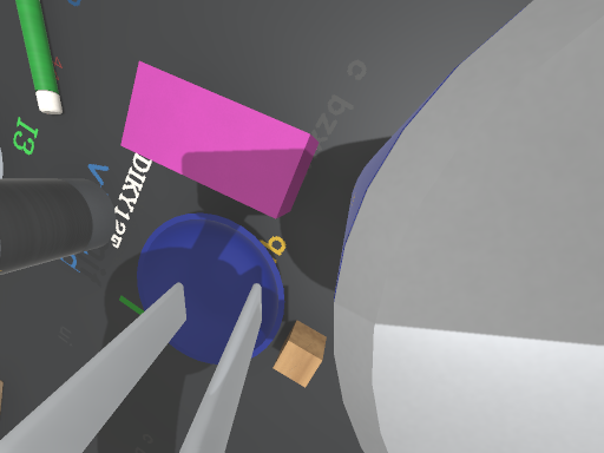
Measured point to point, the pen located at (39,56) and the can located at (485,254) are 22.2 centimetres apart.
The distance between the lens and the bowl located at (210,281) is 15.1 centimetres.
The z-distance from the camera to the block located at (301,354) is 13.0 centimetres.
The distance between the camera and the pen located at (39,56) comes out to 14.1 centimetres.
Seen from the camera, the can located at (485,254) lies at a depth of 2.1 centimetres.
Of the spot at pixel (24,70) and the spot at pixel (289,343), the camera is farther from the spot at pixel (24,70).
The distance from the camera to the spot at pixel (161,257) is 14.4 centimetres.
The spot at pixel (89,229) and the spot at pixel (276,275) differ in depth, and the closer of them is the spot at pixel (276,275).
